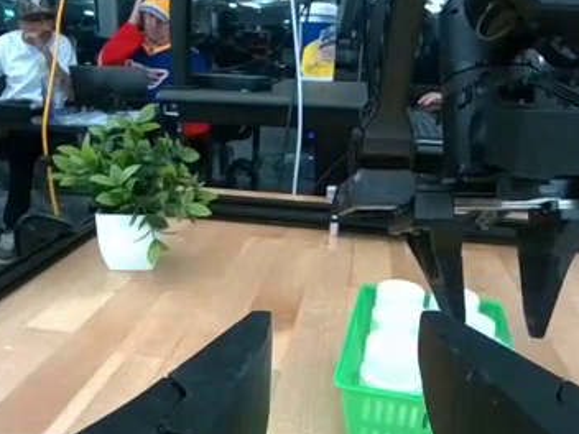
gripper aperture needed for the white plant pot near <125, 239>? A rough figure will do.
About 59 mm.
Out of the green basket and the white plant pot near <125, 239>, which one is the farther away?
I'd go with the white plant pot.
